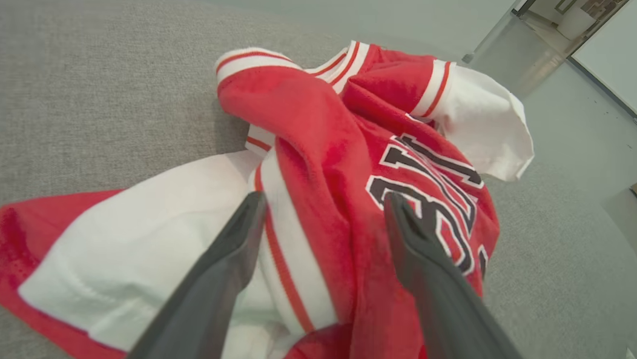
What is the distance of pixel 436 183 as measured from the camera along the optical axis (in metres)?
0.138

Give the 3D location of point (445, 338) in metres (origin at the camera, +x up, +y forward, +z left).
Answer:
(-0.034, 0.062, -0.027)

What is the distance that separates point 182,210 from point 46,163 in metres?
0.079

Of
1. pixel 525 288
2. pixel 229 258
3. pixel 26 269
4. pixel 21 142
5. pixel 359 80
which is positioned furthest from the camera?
pixel 525 288

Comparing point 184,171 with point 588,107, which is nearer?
point 184,171

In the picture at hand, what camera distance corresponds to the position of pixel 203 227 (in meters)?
0.108

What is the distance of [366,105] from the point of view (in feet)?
0.603

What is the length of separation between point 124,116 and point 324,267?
14.8 centimetres

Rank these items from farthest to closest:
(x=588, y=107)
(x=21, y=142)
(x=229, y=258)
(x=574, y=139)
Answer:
1. (x=588, y=107)
2. (x=574, y=139)
3. (x=21, y=142)
4. (x=229, y=258)

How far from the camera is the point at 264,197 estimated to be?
10.3 centimetres

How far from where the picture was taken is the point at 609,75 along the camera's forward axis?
260.1 cm

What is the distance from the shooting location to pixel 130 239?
100 mm

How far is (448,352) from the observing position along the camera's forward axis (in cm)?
6.0

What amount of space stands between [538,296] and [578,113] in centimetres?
233.0

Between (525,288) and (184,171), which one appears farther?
(525,288)

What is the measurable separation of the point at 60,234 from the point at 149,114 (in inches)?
3.57

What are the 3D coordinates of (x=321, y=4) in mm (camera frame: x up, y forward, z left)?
(399, 679, -6)

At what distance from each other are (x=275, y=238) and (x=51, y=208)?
0.091m

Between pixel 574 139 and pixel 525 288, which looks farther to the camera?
pixel 574 139

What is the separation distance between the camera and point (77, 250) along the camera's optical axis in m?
0.094

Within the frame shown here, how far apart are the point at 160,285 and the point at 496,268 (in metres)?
0.241

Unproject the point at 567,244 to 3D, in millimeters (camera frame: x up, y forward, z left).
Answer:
(-73, 323, -279)

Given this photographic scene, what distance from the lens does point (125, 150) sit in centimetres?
15.4
